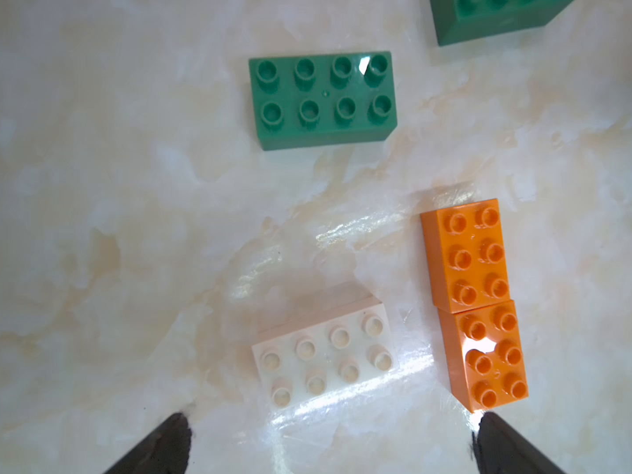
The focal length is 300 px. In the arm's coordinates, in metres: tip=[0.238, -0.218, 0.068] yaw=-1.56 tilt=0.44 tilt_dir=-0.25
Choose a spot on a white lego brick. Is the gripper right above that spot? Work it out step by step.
White lego brick: at (330, 351)
Where the gripper would land: (325, 368)
Error right in the picture ≈ 0.003 m
Error up in the picture ≈ 0.008 m
Picture right, in the arm's axes = (cos(yaw), sin(yaw)) = (cos(-1.56), sin(-1.56)) = (0.011, -1.000)
Picture up, in the arm's axes = (-sin(yaw), cos(yaw)) = (1.000, 0.011)
Move = error right · picture right + error up · picture up = 0.003 · (0.011, -1.000) + 0.008 · (1.000, 0.011) = (0.008, -0.003) m
Goal = tip + move = (0.238, -0.218) + (0.008, -0.003) = (0.246, -0.221) m
Length of the move = √(0.008² + (-0.003)²) = 0.009 m
Lined up (within 0.02 m)? 0.009 < 0.02, so yes
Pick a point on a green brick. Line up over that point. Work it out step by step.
Green brick: at (319, 103)
Where the gripper would land: (325, 368)
Error right in the picture ≈ -0.002 m
Error up in the picture ≈ 0.112 m
Picture right, in the arm's axes = (cos(yaw), sin(yaw)) = (cos(-1.56), sin(-1.56)) = (0.011, -1.000)
Picture up, in the arm's axes = (-sin(yaw), cos(yaw)) = (1.000, 0.011)
Move = error right · picture right + error up · picture up = -0.002 · (0.011, -1.000) + 0.112 · (1.000, 0.011) = (0.112, 0.003) m
Goal = tip + move = (0.238, -0.218) + (0.112, 0.003) = (0.350, -0.215) m
Length of the move = √(0.112² + 0.003²) = 0.112 m
Already lined up (within 0.02 m)? 0.112 ≥ 0.02, so no
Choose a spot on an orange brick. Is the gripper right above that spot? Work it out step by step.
Orange brick: at (480, 333)
Where the gripper would land: (325, 368)
Error right in the picture ≈ 0.077 m
Error up in the picture ≈ 0.013 m
Picture right, in the arm's axes = (cos(yaw), sin(yaw)) = (cos(-1.56), sin(-1.56)) = (0.011, -1.000)
Picture up, in the arm's axes = (-sin(yaw), cos(yaw)) = (1.000, 0.011)
Move = error right · picture right + error up · picture up = 0.077 · (0.011, -1.000) + 0.013 · (1.000, 0.011) = (0.014, -0.077) m
Goal = tip + move = (0.238, -0.218) + (0.014, -0.077) = (0.252, -0.295) m
Length of the move = √(0.014² + (-0.077)²) = 0.078 m
Lined up (within 0.02 m)? 0.078 ≥ 0.02, so no
